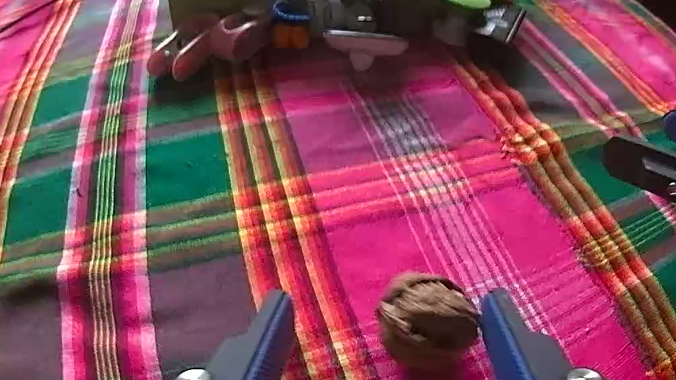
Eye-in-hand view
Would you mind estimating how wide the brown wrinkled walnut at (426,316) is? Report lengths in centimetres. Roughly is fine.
3 cm
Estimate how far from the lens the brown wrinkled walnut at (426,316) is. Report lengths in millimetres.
108 mm
